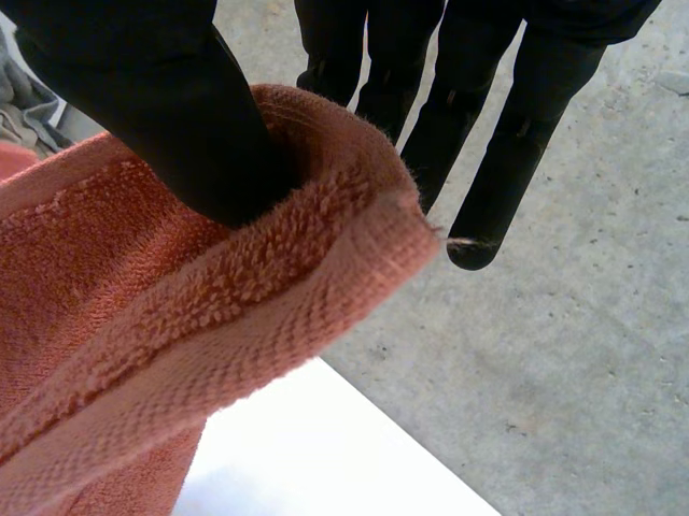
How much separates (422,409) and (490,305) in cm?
18.1

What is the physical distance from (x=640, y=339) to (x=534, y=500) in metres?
0.26

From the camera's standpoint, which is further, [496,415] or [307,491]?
[496,415]

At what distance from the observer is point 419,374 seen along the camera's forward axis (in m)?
0.62

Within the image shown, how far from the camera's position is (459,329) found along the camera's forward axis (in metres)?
0.60

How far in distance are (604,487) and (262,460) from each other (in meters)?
0.45

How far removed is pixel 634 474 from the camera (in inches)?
20.86

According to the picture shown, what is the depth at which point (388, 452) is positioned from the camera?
552mm

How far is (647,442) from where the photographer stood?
52.2 centimetres

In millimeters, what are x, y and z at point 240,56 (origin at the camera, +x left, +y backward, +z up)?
(167, -705, 331)

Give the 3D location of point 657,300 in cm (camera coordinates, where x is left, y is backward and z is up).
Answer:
(-38.6, -51.2, -5.6)

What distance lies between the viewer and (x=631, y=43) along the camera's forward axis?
0.52 meters

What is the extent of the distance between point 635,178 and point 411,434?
0.46 m

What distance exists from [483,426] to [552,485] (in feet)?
0.37

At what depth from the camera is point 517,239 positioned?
0.57 m

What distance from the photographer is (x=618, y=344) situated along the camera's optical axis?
527 mm

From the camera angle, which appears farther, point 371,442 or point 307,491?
point 371,442

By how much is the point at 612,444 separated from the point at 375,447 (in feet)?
0.99

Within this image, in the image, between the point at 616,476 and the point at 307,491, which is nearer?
the point at 307,491

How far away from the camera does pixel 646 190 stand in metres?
0.51

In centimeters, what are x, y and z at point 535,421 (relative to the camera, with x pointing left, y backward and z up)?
(-26.2, -56.6, -22.5)
